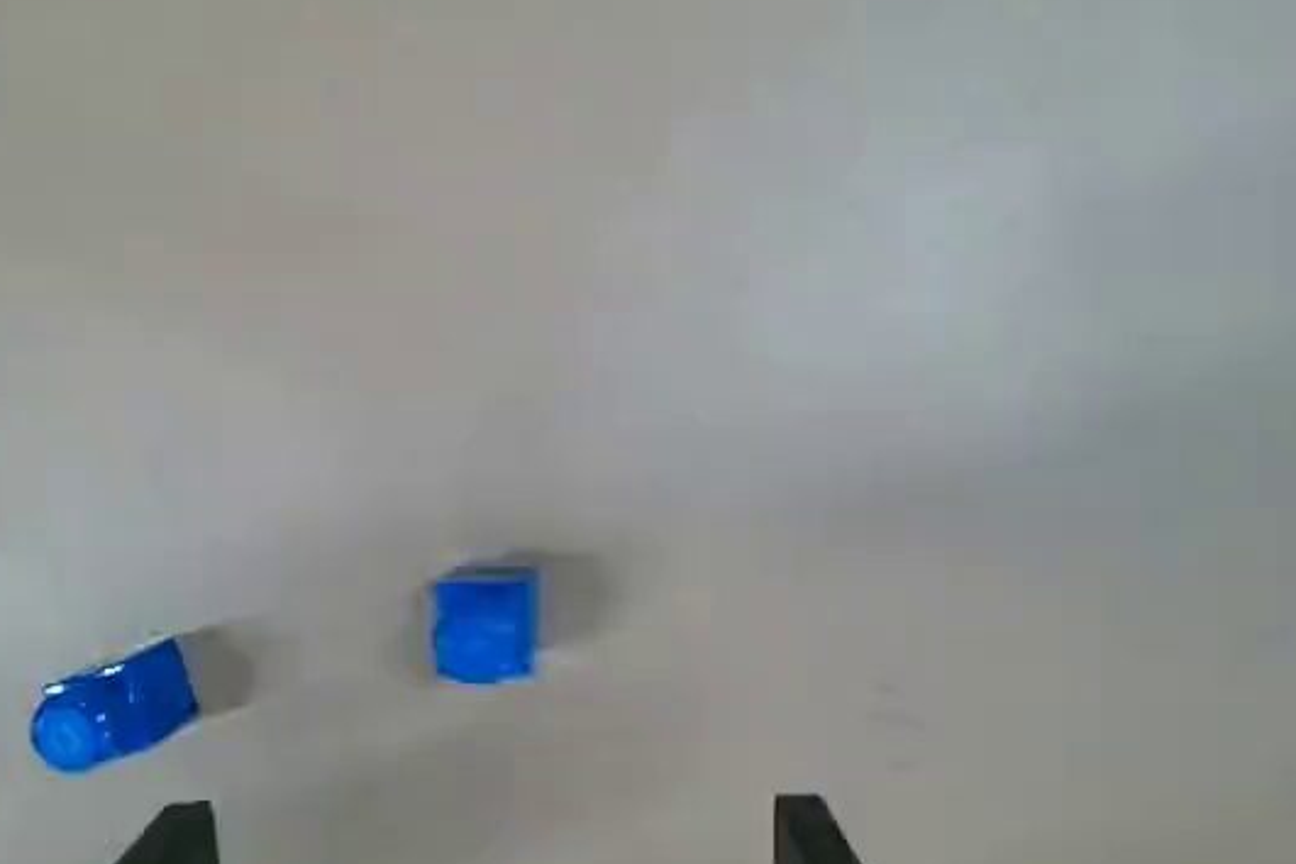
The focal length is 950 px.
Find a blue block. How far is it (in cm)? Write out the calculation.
Pixel: (101, 713)
Edge pixels: (32, 741), (189, 681)
Size in the image = sqrt((189 - 32)^2 + (741 - 681)^2) = 168 px
True size: about 5.7 cm
Depth = focal length * true size / size in the image = 950 * 5.7 / 168 = 32.2 cm
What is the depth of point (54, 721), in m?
0.31
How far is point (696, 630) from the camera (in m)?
0.36
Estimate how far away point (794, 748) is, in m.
0.36
